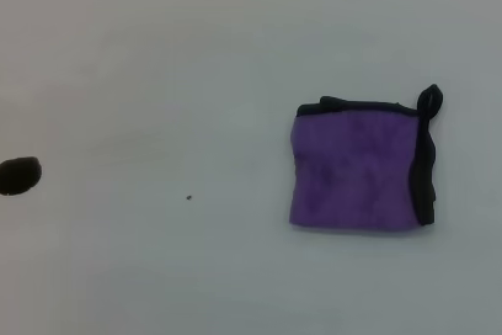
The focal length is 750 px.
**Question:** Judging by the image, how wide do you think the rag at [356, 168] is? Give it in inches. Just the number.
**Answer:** 4.4

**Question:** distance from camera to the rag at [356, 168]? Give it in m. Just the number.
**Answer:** 0.583

